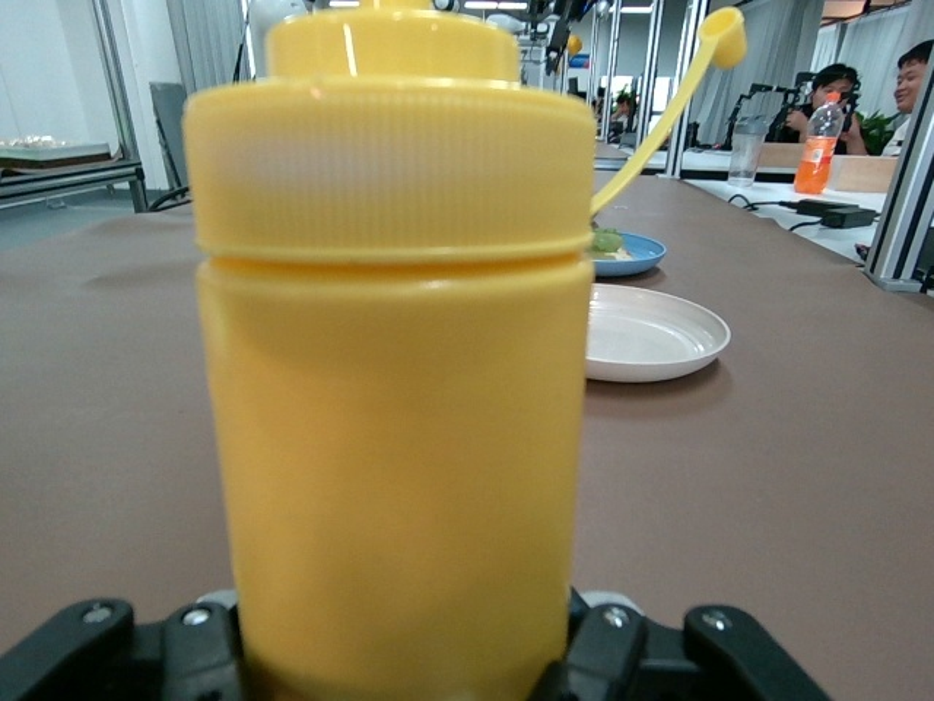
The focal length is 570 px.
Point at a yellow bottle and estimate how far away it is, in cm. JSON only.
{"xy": [394, 196], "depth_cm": 6.5}
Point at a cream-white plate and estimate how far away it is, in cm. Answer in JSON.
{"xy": [647, 336], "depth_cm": 50.0}
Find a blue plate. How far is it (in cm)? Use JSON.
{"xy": [653, 249], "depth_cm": 76.4}
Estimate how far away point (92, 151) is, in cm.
183.7
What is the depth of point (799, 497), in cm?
30.3
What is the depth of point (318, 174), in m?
0.07
